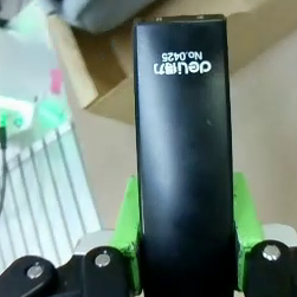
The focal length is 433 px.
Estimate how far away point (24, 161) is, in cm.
63.9
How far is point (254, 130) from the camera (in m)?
0.326
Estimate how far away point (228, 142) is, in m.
0.121
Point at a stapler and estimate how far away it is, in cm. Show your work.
Location: (182, 159)
Endpoints: (140, 187), (232, 184)
Size in the image = √((232 - 140)² + (187 - 184)²) = 92 px
Physical size ≈ 2.6 cm
Distance from the camera = focal length · physical size / size in the image = 433 · 2.6 / 92 = 12.2 cm
